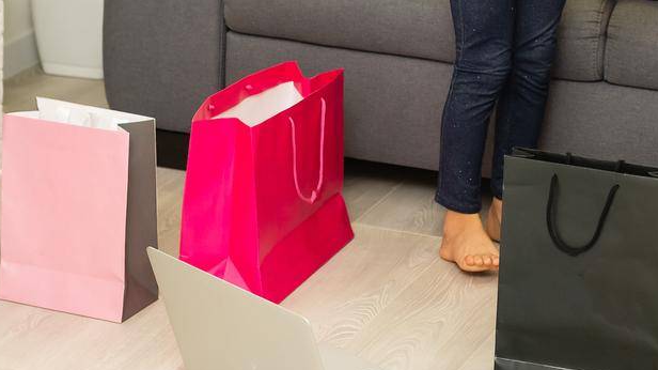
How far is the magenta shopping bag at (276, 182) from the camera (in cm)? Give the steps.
Endpoints: (276, 64), (276, 302)
Actual span ≈ 37.3 cm
Span in the image = 302 - 64 = 238 px
Focal length ≈ 1740 px
Depth = focal length * actual span / span in the image = 1740 * 37.3 / 238 = 272.7 cm
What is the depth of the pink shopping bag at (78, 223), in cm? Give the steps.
Endpoints: (78, 103), (78, 314)
Actual span ≈ 32.5 cm
Span in the image = 314 - 103 = 211 px
Depth = focal length * actual span / span in the image = 1740 * 32.5 / 211 = 268.0 cm
